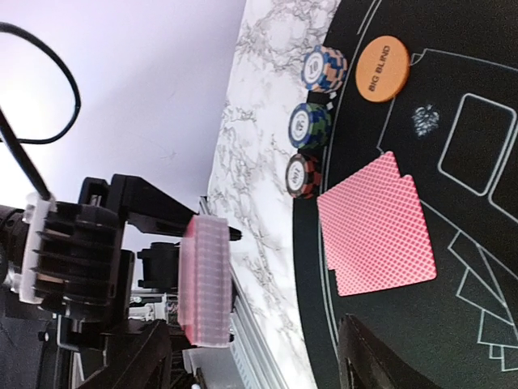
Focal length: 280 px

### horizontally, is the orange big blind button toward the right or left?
Right.

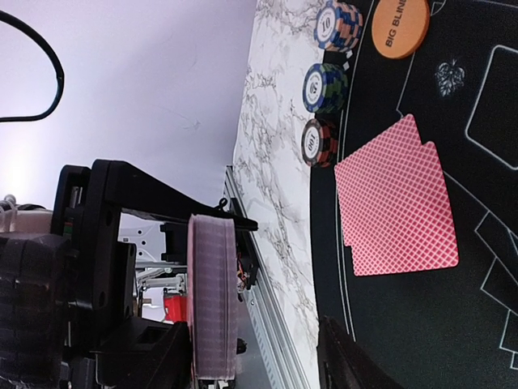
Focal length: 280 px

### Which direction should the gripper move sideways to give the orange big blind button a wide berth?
Left.

